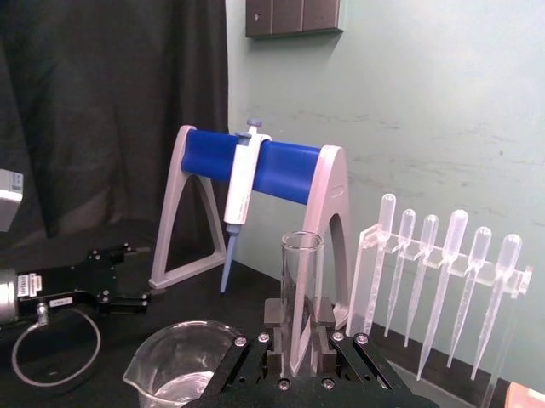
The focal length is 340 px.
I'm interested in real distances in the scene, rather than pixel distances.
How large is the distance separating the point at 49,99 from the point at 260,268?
71.4 centimetres

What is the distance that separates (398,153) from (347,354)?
66.3 cm

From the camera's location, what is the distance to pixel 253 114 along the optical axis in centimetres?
93.6

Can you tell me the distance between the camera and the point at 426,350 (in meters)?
0.36

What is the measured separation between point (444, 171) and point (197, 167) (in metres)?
0.49

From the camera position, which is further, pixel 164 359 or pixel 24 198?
pixel 24 198

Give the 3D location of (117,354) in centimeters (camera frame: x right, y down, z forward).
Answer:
(-20.1, 19.6, 43.1)

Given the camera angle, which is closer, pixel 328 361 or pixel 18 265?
pixel 328 361

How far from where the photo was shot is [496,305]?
0.31m

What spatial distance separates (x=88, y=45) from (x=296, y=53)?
46.0 centimetres

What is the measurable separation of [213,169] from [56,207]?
47.0cm

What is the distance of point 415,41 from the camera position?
2.125 feet

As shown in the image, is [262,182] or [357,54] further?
[357,54]

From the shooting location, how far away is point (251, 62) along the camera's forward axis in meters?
0.89

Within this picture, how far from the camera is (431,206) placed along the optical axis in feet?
2.32

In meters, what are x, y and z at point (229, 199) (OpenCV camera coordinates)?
(-0.055, -0.007, 0.433)

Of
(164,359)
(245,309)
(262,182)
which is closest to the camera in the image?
(164,359)

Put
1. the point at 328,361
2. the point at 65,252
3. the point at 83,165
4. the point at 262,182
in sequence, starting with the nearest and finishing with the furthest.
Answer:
the point at 328,361 < the point at 262,182 < the point at 65,252 < the point at 83,165

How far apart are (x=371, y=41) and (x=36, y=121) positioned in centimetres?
70.6

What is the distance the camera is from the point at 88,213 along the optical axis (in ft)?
2.66

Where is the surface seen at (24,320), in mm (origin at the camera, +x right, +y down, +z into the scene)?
(-276, 130, 370)

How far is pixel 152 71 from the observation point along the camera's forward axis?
80.8 centimetres

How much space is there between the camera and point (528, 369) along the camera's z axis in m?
0.67
